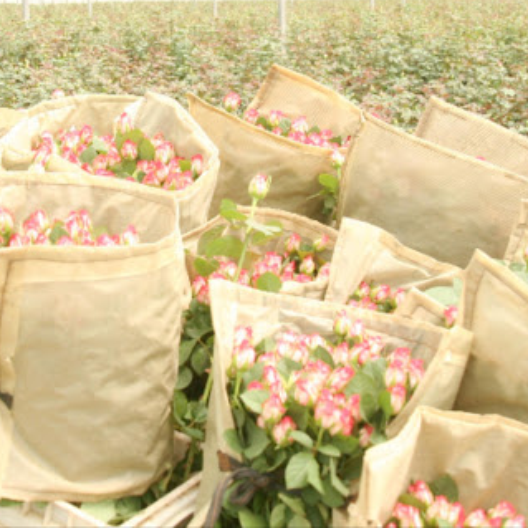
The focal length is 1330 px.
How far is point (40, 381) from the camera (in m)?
1.977
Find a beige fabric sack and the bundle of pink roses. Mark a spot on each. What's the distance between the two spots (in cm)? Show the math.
Beige fabric sack: at (80, 343), depth ≈ 196.6 cm
Bundle of pink roses: at (312, 414), depth ≈ 186.2 cm
Difference across the image ≈ 35.4 cm
Depth difference = 196.6 - 186.2 = 10.4 cm
Total distance = sqrt(difference across the image^2 + depth difference^2) = sqrt(35.4^2 + 10.4^2) = 36.9 cm
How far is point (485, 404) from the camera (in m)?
1.955
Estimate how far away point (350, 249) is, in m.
2.378
